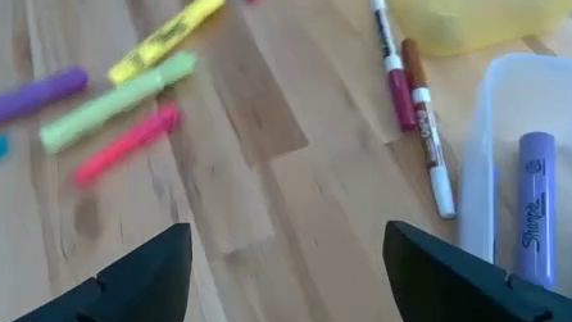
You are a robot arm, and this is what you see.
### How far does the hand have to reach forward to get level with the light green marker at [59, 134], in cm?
17.8 cm

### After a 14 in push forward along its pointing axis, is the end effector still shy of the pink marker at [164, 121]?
no

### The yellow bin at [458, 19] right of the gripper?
yes

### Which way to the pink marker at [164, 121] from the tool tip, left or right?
left

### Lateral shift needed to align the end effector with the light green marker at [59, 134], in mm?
144 mm to the left

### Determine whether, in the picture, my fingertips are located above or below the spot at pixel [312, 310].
above

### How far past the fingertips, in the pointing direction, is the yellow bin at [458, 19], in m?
0.182 m

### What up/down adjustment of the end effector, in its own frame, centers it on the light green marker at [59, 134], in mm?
23 mm down

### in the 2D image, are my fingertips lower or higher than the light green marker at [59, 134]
lower

